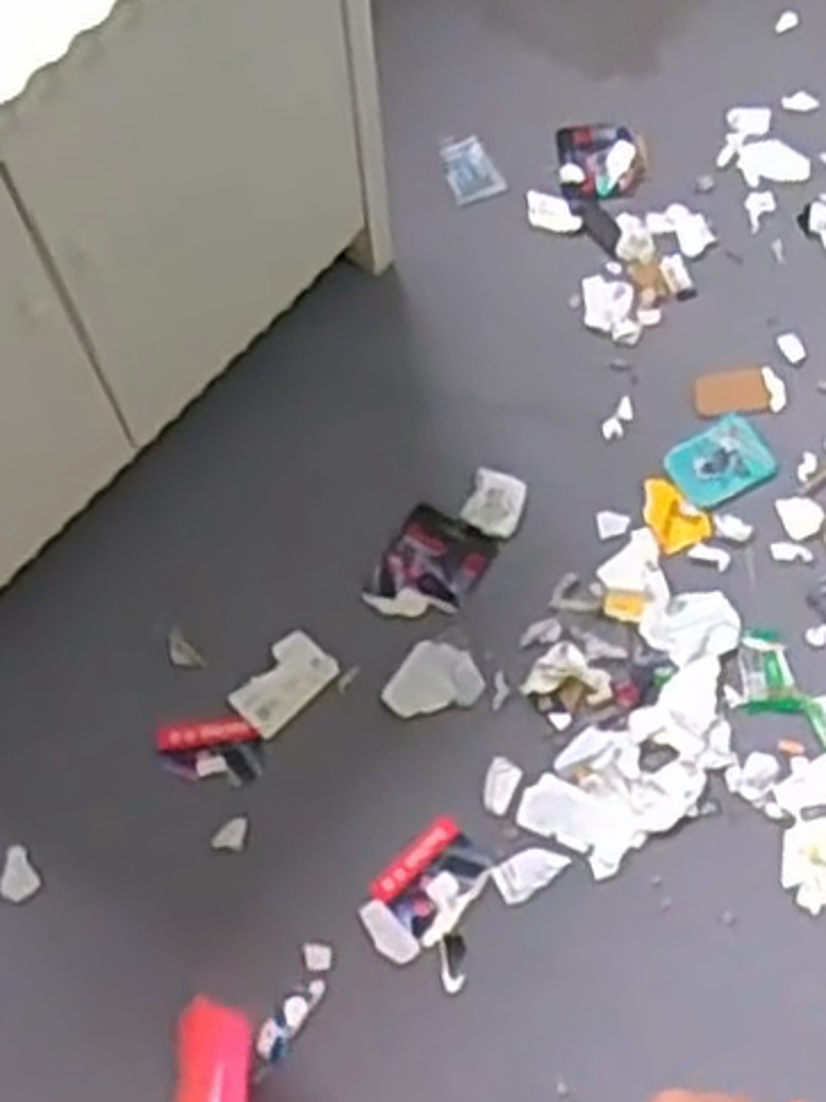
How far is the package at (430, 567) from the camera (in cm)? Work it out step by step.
Edges: (455, 517), (394, 617)
Physical size ≈ 11.9 cm
Size in the image = √((455 - 394)² + (617 - 517)²) = 117 px
Focal length ≈ 1470 px
Depth = focal length × physical size / size in the image = 1470 × 11.9 / 117 = 149.5 cm
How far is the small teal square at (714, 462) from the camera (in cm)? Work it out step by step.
Edges: (679, 490), (762, 437)
Physical size ≈ 10.4 cm
Size in the image = √((762 - 679)² + (490 - 437)²) = 98 px
Depth = focal length × physical size / size in the image = 1470 × 10.4 / 98 = 156.0 cm
